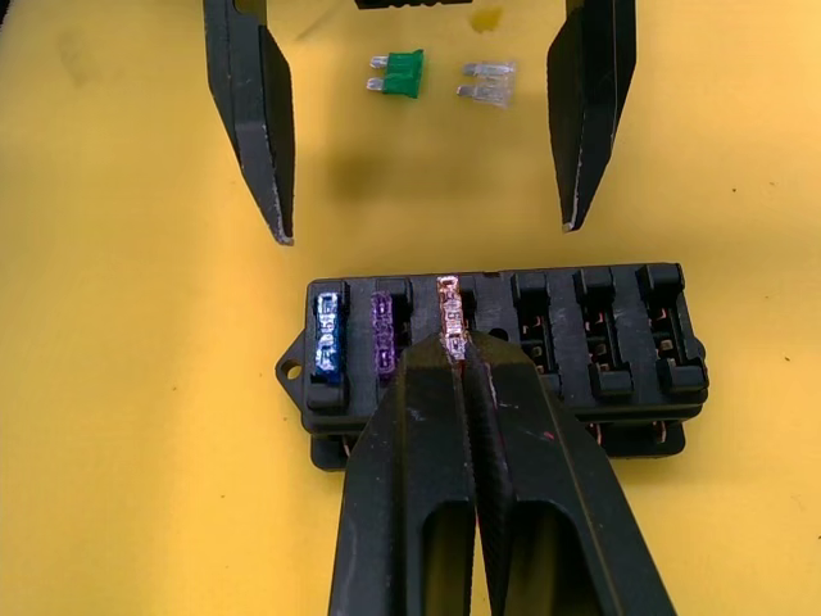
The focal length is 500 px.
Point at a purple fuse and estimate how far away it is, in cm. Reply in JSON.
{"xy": [382, 338], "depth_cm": 11.5}
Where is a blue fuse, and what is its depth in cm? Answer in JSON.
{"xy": [329, 345], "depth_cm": 11.3}
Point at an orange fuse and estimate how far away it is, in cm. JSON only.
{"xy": [448, 308], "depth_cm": 11.2}
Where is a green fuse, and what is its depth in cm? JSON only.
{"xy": [402, 75], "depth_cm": 17.1}
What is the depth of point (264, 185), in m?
0.121
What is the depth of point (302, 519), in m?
0.125
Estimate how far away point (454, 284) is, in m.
0.115
